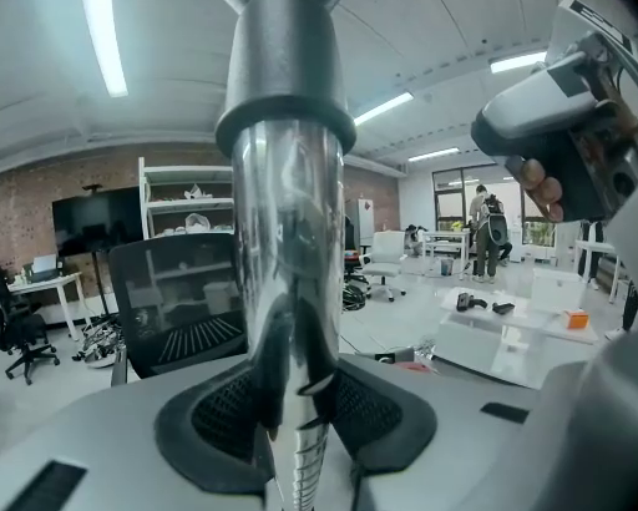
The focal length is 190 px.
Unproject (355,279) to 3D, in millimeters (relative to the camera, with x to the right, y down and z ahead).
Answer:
(651, 425, 3323)

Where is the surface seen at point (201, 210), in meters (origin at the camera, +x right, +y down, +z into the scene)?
(-1.850, -0.748, 2.623)

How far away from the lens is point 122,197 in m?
1.59

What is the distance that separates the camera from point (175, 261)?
0.59 metres

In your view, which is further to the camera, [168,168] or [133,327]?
[168,168]

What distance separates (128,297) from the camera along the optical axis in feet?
1.43

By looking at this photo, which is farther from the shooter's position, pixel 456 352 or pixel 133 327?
pixel 456 352

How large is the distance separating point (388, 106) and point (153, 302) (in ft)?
10.67

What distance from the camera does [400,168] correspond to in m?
6.42

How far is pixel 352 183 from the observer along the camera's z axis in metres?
5.00

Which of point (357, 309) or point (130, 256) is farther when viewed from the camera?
point (357, 309)

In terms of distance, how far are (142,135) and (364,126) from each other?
13.491 ft

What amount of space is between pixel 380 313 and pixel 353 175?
13.410ft

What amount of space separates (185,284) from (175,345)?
9.03 inches

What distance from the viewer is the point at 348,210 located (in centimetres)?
439.7

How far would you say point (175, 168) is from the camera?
185.9 cm

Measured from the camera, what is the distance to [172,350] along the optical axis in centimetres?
49.4

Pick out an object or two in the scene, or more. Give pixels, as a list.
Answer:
- shiny wand [292,320]
